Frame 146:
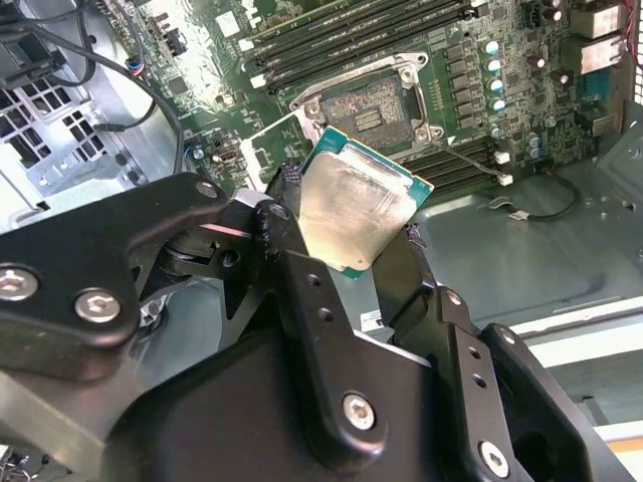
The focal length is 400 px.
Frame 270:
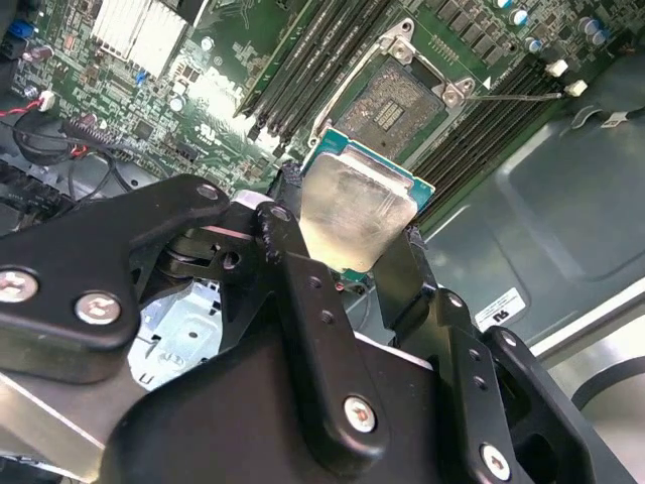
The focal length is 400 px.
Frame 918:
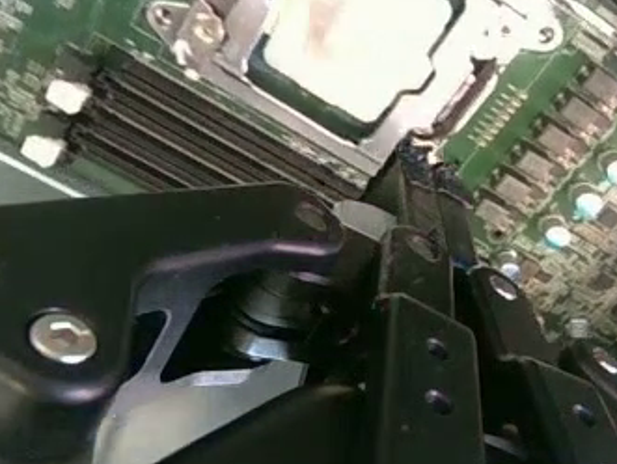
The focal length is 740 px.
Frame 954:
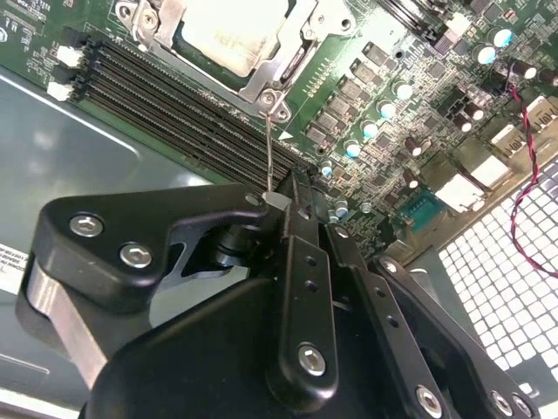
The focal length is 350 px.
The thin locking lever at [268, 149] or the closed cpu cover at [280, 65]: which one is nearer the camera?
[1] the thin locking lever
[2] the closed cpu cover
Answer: 2
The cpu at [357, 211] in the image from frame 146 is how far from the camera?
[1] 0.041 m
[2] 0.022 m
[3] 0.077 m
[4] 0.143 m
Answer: 4
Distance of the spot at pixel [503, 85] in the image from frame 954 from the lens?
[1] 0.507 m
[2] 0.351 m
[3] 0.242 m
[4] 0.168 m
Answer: 4
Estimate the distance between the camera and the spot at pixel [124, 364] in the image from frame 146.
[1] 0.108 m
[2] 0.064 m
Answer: 2
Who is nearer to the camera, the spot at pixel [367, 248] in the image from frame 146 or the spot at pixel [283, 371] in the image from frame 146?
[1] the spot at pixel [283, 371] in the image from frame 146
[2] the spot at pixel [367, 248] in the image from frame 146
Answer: 1
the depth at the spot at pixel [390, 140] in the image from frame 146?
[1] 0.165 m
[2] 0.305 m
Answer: 2
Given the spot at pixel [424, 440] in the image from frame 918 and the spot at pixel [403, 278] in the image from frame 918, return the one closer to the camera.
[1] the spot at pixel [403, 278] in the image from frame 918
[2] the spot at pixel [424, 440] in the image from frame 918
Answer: 2
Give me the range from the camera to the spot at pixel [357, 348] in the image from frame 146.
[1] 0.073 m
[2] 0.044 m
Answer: 1
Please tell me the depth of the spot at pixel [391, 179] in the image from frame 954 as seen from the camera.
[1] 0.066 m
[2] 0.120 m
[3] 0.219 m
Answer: 3
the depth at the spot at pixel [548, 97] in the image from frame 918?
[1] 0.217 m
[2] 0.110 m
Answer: 1
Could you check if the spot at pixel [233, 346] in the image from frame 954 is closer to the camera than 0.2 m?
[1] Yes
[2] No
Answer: 1
